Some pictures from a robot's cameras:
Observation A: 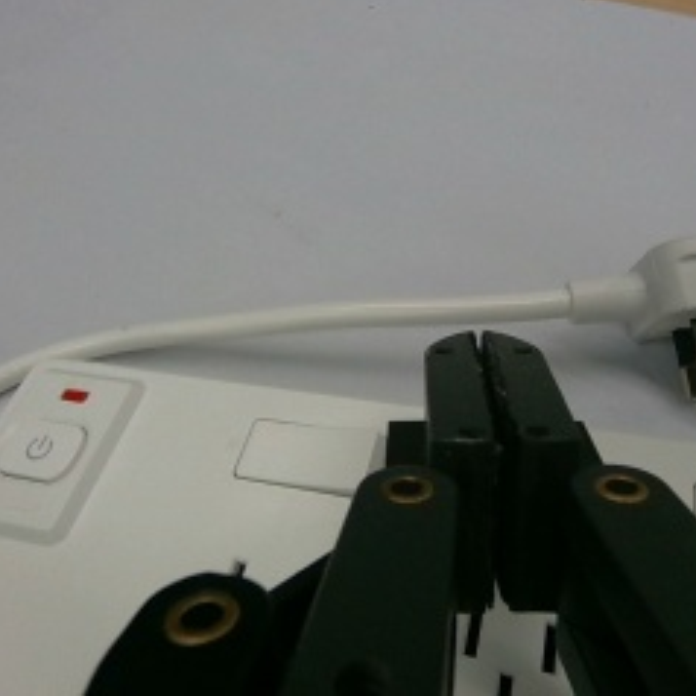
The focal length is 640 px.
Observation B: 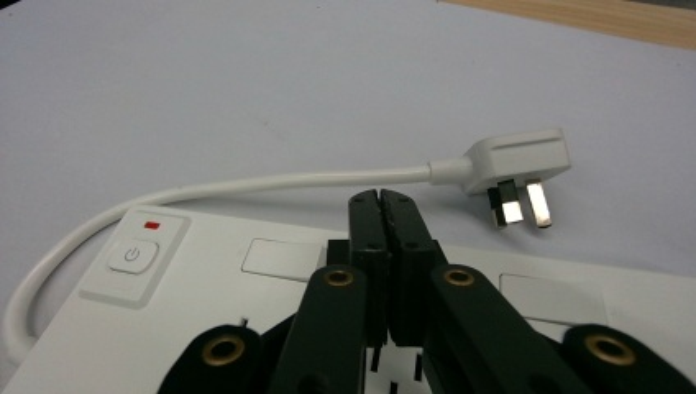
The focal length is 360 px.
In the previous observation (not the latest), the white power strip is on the left.
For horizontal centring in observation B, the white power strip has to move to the right.
